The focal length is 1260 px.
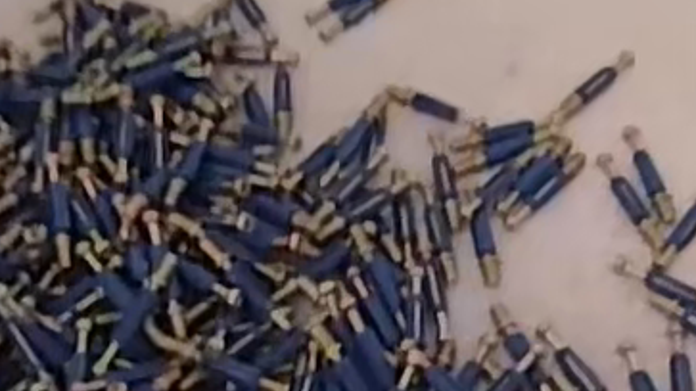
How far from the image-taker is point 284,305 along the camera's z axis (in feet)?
1.272

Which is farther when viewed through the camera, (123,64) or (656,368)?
(123,64)

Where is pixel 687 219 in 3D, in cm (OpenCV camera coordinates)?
(11.0, 0.8, 41.2)

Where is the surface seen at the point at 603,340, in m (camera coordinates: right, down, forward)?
(0.077, 0.044, 0.386)

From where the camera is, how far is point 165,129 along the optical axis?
0.420 meters

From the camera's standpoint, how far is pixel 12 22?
466 mm

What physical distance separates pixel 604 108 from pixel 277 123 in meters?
0.115

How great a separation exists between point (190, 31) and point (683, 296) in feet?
0.630

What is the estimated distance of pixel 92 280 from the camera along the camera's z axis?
0.379 metres

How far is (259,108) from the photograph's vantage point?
440mm

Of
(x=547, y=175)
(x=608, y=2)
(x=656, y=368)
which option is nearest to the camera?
(x=656, y=368)

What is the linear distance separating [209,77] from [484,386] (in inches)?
5.83

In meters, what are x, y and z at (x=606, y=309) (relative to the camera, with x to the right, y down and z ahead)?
(0.080, 0.035, 0.393)

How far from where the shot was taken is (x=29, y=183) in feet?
1.314

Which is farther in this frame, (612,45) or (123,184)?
(612,45)

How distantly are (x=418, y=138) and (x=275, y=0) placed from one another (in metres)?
0.086

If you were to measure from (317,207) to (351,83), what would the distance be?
62mm

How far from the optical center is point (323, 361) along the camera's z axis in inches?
14.48

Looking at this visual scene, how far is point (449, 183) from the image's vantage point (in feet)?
1.382

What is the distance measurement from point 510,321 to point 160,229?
0.111m

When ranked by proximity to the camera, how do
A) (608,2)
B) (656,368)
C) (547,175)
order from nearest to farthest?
(656,368) < (547,175) < (608,2)

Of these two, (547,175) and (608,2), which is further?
(608,2)

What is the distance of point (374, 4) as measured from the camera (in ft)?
1.560
